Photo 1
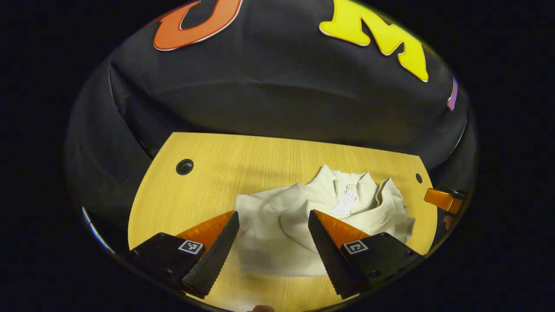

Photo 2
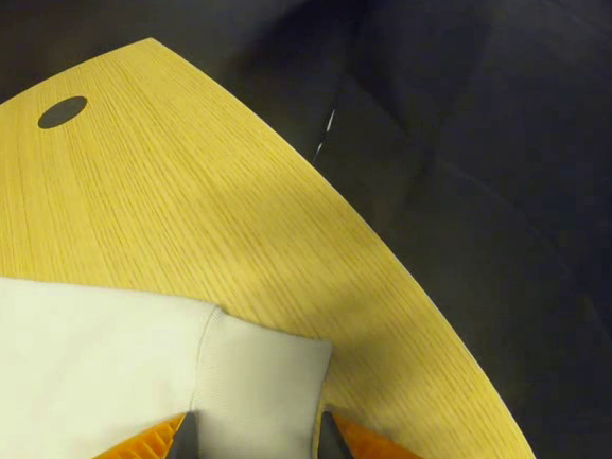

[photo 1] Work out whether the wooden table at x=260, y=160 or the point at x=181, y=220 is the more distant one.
The wooden table at x=260, y=160.
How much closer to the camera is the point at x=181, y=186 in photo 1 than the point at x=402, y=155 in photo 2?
24.7 centimetres.
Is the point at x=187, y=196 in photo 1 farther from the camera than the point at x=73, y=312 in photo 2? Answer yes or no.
Yes.
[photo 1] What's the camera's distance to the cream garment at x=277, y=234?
25.8 centimetres.
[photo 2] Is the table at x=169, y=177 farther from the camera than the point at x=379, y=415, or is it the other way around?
The table at x=169, y=177.
